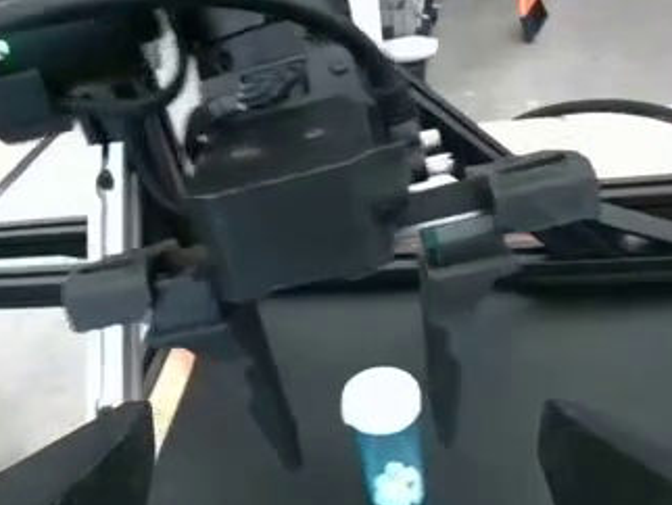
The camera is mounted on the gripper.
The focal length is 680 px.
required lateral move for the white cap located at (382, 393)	Right
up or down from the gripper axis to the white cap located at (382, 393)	Down
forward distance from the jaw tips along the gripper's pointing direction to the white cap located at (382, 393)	113 millimeters
